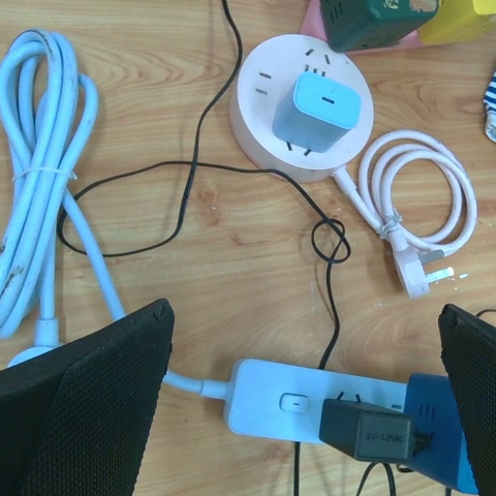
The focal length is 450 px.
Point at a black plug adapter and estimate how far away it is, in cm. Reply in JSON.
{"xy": [366, 429], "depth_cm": 23.1}
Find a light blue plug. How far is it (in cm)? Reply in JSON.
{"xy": [317, 113], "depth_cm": 26.0}
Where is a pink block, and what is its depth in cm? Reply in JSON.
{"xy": [314, 25], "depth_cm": 32.0}
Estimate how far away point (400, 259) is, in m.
0.312
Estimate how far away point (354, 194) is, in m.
0.324
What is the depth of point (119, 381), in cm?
10.6
